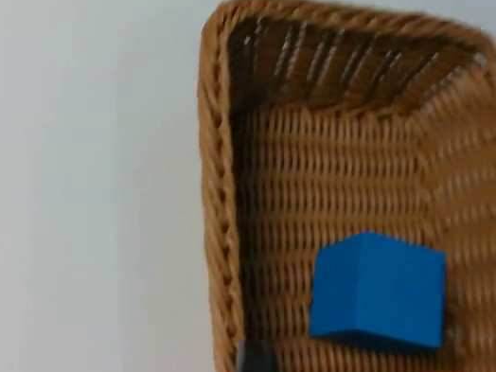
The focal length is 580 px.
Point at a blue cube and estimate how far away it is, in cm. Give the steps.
Pixel: (378, 290)
Edges: (311, 288), (445, 296)
Size in the image = sqrt((445 - 311)**2 + (296 - 288)**2) = 134 px
Physical size ~ 7.3 cm
Depth = focal length * physical size / size in the image = 580 * 7.3 / 134 = 31.6 cm
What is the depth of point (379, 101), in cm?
39.3
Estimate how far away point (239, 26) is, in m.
0.31
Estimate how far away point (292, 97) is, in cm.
37.5
